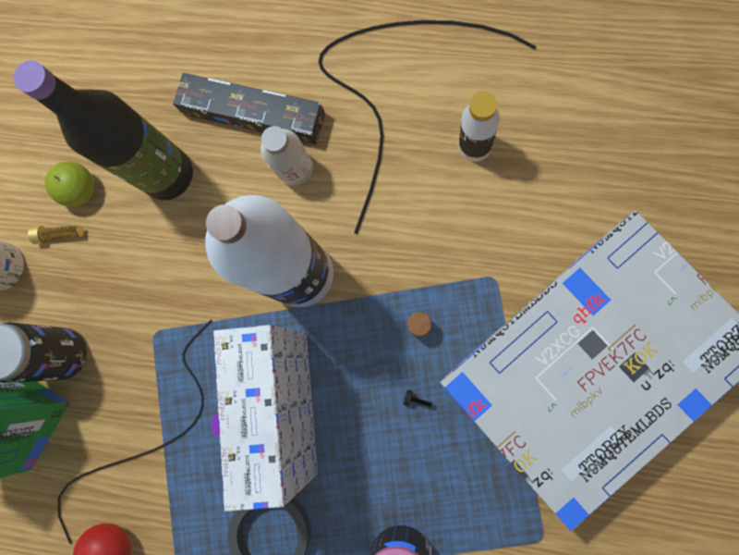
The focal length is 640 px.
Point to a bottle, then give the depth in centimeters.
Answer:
[110,133], 67.1 centimeters

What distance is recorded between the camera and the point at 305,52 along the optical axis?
878mm

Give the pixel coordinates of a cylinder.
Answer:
(419, 324)

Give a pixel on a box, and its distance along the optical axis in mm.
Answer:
[601, 369], 730 mm

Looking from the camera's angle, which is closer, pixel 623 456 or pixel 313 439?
pixel 623 456

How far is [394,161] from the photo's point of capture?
2.772ft

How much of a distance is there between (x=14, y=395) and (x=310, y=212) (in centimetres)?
42.4

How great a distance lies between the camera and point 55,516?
32.56 inches

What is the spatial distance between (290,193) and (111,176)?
0.254m

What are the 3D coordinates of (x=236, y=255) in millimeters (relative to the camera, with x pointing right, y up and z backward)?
(-118, 19, -562)

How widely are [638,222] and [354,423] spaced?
42.0 cm

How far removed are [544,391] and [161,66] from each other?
673mm

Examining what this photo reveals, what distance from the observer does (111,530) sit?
77.7 centimetres

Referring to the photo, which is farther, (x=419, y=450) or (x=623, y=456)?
(x=419, y=450)

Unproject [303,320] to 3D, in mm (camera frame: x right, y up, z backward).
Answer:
(-86, -56, -827)

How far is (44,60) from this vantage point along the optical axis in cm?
91.5

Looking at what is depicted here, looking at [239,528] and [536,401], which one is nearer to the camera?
[536,401]

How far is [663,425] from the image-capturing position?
2.347 feet

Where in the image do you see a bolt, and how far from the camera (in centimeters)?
[53,233], 85.9 centimeters

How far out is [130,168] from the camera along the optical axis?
29.05 inches

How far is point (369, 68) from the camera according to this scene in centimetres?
86.5
